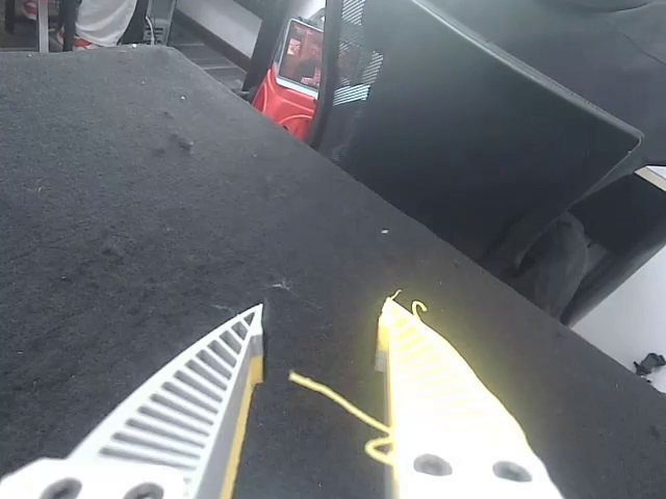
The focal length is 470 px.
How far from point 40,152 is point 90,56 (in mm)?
194

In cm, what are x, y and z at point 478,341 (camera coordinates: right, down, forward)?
(13.0, 8.0, 39.1)

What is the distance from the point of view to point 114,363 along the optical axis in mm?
256

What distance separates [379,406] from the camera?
0.302m

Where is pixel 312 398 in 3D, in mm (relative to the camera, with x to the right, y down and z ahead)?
(-5, 93, 286)

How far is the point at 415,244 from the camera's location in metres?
0.468

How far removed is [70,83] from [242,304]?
297 mm

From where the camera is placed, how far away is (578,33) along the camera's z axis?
50.6cm

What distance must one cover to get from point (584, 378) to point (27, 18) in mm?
1998

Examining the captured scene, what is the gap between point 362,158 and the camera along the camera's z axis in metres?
0.677

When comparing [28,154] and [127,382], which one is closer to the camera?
[127,382]

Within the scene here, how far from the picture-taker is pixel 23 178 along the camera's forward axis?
13.19 inches

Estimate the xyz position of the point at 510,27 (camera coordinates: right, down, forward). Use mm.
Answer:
(213, -244, 532)

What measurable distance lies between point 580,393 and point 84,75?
0.542 metres

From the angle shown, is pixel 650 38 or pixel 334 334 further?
pixel 650 38

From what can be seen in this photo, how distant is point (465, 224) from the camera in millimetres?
667

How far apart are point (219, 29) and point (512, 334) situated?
2.309 metres

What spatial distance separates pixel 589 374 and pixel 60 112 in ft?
1.692

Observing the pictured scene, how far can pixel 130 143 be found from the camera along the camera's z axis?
1.361 feet

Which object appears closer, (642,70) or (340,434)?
(340,434)

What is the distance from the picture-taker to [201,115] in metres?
0.500

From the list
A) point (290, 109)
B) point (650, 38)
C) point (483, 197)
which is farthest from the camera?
point (290, 109)

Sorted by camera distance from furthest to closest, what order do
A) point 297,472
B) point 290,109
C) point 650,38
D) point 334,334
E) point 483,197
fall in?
point 290,109 > point 483,197 > point 650,38 > point 334,334 > point 297,472
